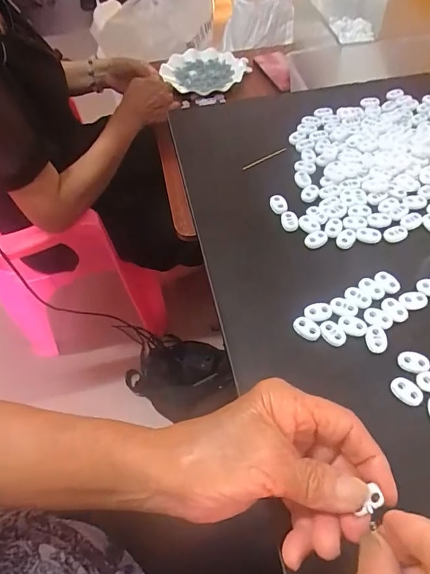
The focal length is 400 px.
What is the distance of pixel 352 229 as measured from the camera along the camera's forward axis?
0.375 m

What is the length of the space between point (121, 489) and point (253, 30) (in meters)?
1.344

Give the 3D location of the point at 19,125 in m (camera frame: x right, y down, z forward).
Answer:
(-0.318, -0.261, 0.664)

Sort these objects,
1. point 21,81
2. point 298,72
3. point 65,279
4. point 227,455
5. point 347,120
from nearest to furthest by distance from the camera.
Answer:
point 227,455
point 347,120
point 21,81
point 298,72
point 65,279

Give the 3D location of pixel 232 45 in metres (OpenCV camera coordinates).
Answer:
(0.056, -0.780, 1.314)

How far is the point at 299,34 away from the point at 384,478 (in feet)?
3.702

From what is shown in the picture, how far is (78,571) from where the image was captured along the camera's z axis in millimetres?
310

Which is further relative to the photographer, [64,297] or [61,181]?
[64,297]

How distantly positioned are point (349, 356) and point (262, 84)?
735mm

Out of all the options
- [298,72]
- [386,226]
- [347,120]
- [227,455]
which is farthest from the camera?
[298,72]

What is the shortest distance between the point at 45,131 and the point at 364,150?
536 mm

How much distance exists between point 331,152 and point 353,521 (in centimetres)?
35.7

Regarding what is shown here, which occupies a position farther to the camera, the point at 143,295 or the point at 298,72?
the point at 143,295

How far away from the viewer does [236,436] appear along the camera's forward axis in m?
0.204

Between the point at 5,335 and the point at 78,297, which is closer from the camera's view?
the point at 78,297

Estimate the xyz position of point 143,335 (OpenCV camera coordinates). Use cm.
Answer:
(-19.8, 13.3, 110.9)

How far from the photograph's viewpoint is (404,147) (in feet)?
1.372

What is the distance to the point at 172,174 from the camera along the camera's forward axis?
0.698m

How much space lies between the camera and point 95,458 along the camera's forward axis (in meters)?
0.230

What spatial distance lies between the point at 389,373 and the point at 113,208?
24.41 inches

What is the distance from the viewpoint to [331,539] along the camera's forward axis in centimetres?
20.1

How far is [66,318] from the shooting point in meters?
1.090

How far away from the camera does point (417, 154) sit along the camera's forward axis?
1.359 ft
